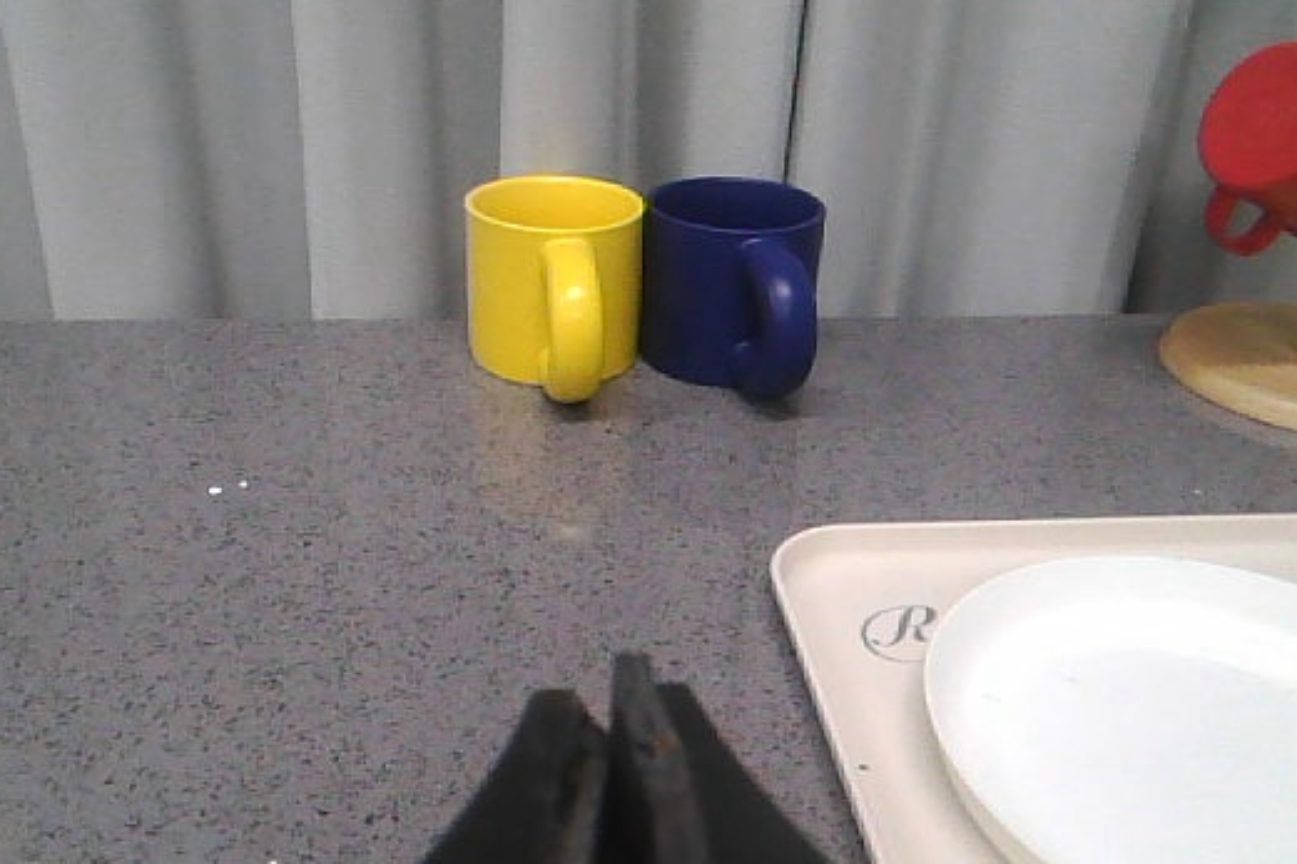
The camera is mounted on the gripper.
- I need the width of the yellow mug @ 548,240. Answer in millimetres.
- 83 millimetres
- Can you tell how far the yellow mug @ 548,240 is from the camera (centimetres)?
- It's about 55.9 centimetres away.
